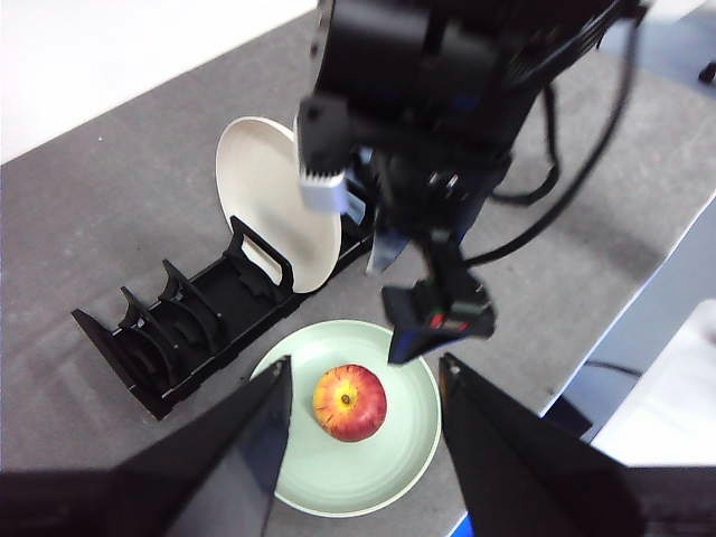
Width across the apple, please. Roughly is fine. 0.07 meters.
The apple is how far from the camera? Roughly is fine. 0.46 meters.
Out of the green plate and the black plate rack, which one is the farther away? The black plate rack.
